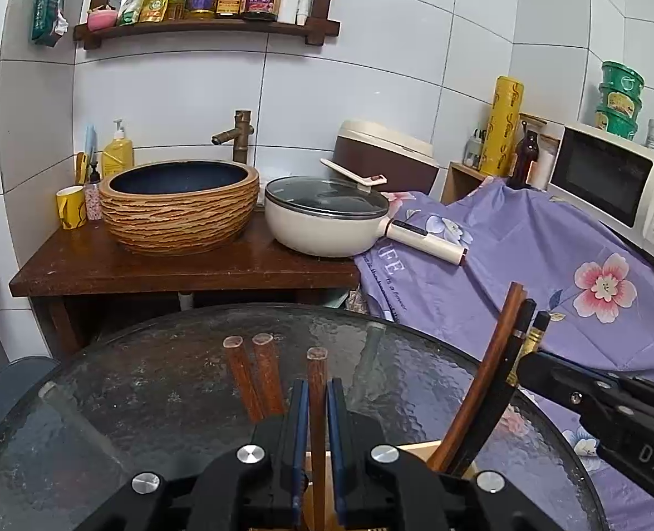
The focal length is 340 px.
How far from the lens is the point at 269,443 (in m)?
0.080

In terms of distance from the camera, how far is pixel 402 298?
73.1cm

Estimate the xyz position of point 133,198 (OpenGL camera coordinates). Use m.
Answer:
(-0.365, 0.136, -0.566)

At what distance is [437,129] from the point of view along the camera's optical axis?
3.643ft

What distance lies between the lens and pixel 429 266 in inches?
28.63

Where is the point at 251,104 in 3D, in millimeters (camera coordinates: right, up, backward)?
(-221, 488, -925)

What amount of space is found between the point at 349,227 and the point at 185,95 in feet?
2.133

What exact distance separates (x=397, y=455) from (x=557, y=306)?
0.779 metres

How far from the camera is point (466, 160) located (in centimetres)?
116.1

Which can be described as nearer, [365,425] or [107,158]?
[365,425]

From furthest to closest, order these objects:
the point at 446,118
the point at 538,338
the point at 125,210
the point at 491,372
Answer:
1. the point at 446,118
2. the point at 125,210
3. the point at 491,372
4. the point at 538,338

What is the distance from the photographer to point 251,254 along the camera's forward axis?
72.6cm

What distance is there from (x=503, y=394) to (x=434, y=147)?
3.706 ft

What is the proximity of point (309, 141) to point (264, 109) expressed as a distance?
175 millimetres

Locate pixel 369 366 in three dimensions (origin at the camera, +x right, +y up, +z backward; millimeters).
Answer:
(61, -144, -471)

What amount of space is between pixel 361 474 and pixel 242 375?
0.070 metres

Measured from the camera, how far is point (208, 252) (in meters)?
0.707

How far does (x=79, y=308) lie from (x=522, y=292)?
0.870 m

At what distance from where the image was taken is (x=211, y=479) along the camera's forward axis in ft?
0.209

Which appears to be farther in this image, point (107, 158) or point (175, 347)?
point (107, 158)

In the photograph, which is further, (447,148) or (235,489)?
(447,148)

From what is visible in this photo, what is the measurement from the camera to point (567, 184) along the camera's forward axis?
78.6 cm

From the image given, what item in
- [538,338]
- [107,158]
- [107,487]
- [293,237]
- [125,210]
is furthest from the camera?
[107,158]
